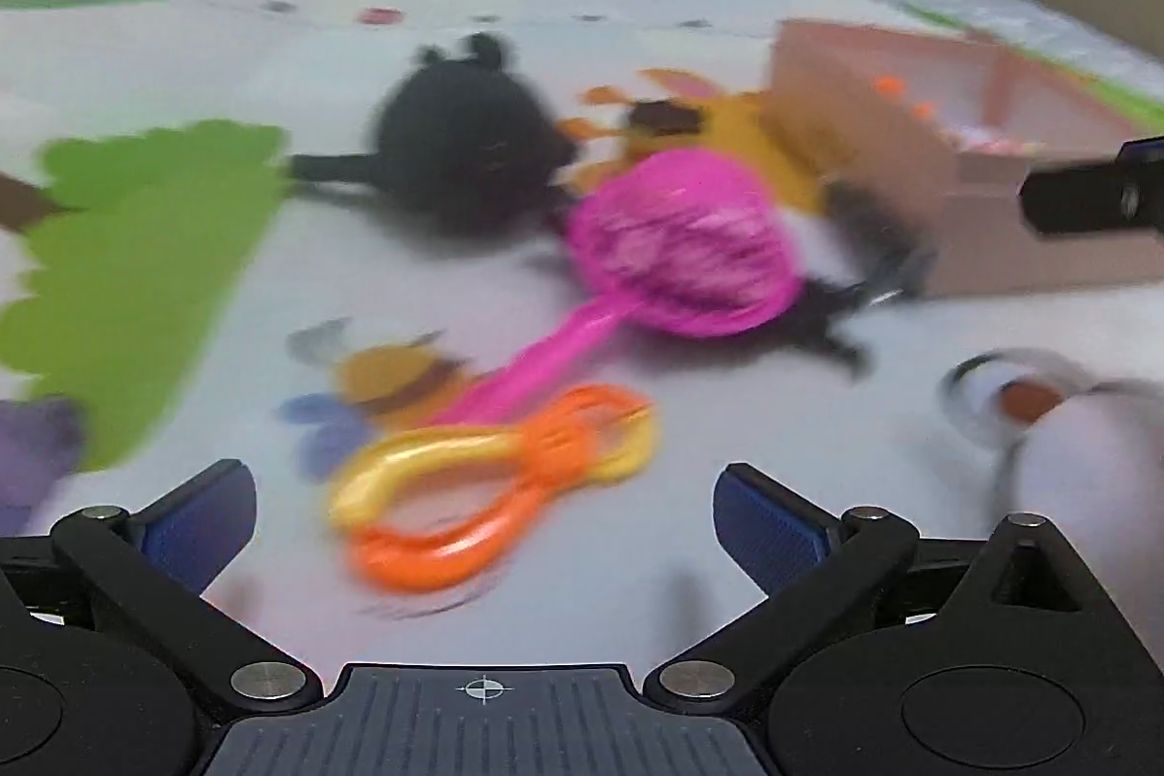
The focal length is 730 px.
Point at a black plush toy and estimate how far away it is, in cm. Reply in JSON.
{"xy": [469, 147], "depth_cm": 27.3}
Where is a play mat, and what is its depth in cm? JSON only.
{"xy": [121, 226], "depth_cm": 29.9}
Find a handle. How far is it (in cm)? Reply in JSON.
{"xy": [543, 360], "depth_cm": 22.0}
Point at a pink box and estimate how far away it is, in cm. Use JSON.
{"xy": [956, 196], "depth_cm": 23.7}
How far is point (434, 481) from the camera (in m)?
0.194
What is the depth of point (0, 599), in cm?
6.3
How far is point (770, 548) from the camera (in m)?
0.110
